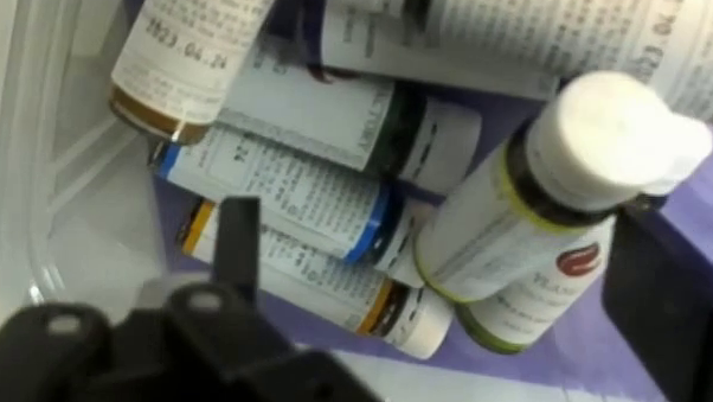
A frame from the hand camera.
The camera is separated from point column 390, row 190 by 21.1 cm.
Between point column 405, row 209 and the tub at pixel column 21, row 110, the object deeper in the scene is the tub at pixel column 21, row 110.
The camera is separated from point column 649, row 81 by 15.3 cm.
